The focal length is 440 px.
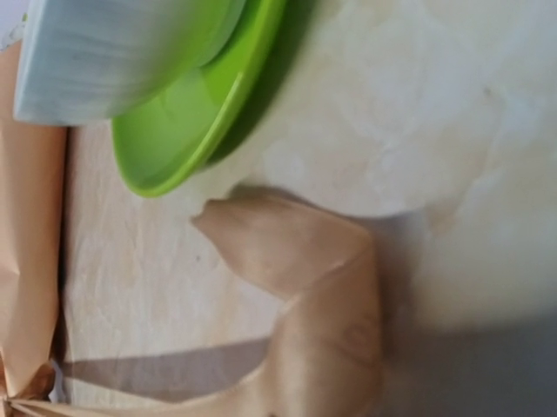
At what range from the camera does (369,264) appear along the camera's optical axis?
9.2cm

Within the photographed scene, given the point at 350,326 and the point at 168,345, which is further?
the point at 168,345

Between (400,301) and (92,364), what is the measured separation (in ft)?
0.826

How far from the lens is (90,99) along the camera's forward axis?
0.121m

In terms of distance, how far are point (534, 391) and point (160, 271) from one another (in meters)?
0.156

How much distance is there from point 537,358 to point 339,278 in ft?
0.138

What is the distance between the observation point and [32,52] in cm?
9.8

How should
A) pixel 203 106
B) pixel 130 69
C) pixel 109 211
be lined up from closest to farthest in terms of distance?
pixel 130 69
pixel 203 106
pixel 109 211

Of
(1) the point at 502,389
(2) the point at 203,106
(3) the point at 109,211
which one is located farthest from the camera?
(3) the point at 109,211

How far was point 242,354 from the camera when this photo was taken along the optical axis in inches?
5.21

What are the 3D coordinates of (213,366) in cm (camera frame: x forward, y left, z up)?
(14.5, 2.1, -5.4)

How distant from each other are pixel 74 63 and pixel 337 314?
8.9 cm

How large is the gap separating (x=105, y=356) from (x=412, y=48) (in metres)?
0.241

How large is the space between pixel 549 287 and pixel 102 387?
0.858 ft

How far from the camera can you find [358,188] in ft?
0.330

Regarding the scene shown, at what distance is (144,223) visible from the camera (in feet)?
0.691

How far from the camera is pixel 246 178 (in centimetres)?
13.9

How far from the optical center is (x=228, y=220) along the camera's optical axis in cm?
12.7

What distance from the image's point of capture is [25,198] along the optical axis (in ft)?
1.155

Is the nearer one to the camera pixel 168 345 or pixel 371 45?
pixel 371 45

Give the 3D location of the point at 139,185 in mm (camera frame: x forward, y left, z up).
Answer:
(164, 51, 9)

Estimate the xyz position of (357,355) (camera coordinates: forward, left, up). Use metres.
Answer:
(0.088, -0.017, -0.030)

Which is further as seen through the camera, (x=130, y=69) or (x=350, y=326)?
(x=130, y=69)
